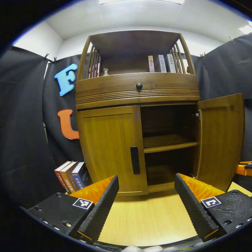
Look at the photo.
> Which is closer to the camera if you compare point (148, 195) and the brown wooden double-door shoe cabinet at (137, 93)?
brown wooden double-door shoe cabinet at (137, 93)
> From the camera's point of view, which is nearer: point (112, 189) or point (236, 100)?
point (112, 189)
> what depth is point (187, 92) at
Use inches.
16.2
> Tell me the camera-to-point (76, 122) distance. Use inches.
35.4
